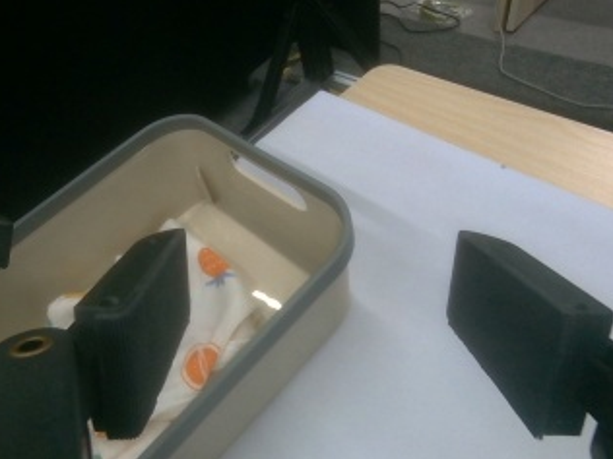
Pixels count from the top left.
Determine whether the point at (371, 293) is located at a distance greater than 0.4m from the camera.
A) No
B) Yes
A
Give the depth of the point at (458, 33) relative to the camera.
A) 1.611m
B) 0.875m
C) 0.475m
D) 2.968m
A
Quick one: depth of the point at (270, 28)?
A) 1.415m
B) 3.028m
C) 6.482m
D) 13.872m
A
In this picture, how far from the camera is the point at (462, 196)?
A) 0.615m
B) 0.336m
B
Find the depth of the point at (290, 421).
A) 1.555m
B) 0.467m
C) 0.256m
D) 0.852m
C
